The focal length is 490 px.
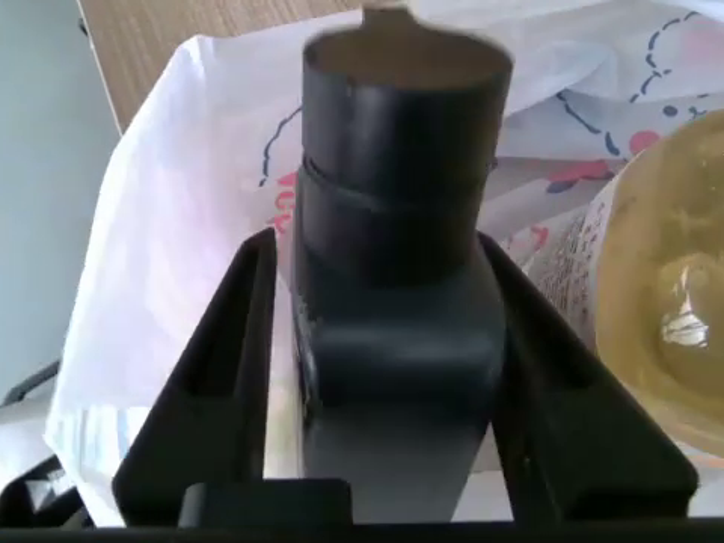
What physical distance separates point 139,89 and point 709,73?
262mm

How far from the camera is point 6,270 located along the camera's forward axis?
98.8cm

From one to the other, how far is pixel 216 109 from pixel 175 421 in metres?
0.10

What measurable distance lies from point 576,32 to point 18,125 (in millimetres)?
1293

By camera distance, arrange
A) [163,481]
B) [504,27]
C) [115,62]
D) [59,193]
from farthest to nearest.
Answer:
1. [59,193]
2. [115,62]
3. [504,27]
4. [163,481]

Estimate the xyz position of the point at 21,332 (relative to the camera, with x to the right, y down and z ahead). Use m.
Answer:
(-0.752, 0.135, 1.022)

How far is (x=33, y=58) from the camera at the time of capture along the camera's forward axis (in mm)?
1157

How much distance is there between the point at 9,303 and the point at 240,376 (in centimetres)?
115.9

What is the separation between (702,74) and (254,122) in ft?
0.61

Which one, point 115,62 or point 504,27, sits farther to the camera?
point 115,62

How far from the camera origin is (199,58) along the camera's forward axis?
0.14 m

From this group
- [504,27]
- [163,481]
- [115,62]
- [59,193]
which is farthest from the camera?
[59,193]

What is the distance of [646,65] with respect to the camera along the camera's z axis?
0.21 m

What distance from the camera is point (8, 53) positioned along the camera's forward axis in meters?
1.16

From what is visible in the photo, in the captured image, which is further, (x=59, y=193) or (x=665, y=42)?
(x=59, y=193)

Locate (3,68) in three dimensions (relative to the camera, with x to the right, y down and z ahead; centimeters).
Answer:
(-89.4, -50.8, 114.5)

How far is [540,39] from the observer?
0.646ft

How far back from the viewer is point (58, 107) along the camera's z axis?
111.2 cm

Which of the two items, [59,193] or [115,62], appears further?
[59,193]

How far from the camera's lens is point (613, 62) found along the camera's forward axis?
0.685 ft

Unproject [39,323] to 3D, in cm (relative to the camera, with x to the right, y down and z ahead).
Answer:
(-70.9, 11.5, 102.2)

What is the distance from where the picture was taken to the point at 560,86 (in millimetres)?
206

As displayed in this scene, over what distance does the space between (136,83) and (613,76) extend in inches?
8.91
